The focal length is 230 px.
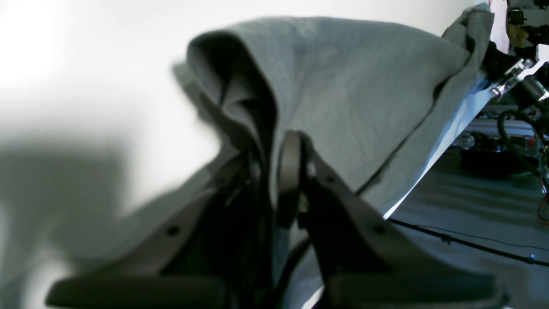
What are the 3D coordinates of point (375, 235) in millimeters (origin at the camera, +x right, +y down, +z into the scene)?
(26, 21, 63)

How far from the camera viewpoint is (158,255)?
5.8cm

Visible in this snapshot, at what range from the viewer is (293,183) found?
9.8cm

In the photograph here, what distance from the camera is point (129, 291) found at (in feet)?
0.133

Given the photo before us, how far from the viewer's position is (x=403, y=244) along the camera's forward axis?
0.061 m

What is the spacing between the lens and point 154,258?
0.057m

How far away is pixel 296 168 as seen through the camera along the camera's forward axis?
0.098m

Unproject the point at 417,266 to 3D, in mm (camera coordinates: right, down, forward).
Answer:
(33, 26, 54)

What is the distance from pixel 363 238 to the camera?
6.3 cm

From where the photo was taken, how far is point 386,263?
0.181 ft

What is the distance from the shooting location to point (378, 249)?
0.059 meters
